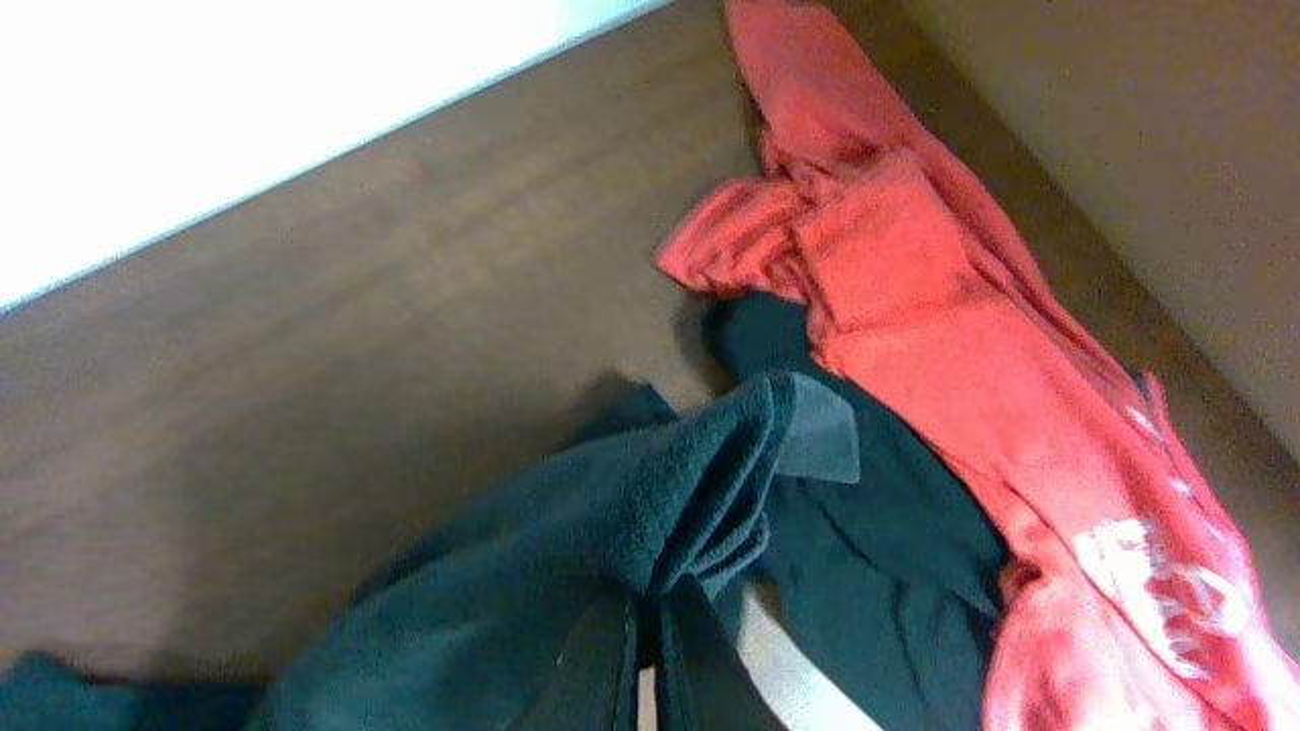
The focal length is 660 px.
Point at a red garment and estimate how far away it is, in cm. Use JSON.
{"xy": [868, 232], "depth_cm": 46.6}
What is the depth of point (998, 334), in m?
0.454
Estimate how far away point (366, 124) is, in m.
0.489
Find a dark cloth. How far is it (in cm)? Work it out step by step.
Location: (882, 561)
Endpoints: (775, 582), (925, 446)
Apparent size = sqrt((925 - 775)**2 + (582 - 446)**2) = 202 px
Physical size ~ 13.1 cm
Depth = focal length * physical size / apparent size = 660 * 13.1 / 202 = 42.8 cm
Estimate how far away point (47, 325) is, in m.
0.441
